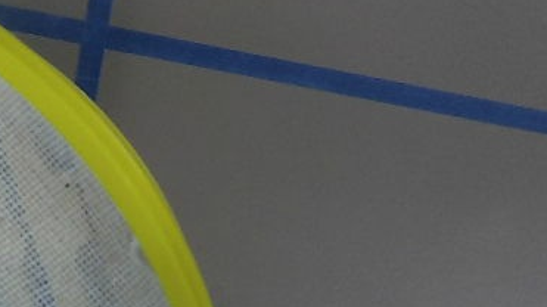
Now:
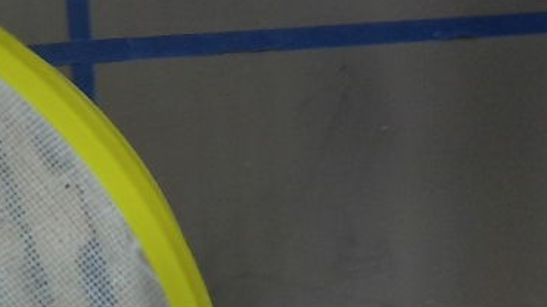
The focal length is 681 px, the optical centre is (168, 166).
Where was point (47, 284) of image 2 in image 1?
moved
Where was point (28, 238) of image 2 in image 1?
moved
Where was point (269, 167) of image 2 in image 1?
out of view
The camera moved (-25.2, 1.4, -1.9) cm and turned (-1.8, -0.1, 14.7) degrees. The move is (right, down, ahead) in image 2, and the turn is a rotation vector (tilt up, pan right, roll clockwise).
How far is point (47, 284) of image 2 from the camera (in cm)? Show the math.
In image 1: it moved, so can't triangulate
Depth by eye ≈ 16.5 cm
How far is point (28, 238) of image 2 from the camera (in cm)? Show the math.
In image 1: it moved, so can't triangulate
Depth by eye ≈ 16.4 cm
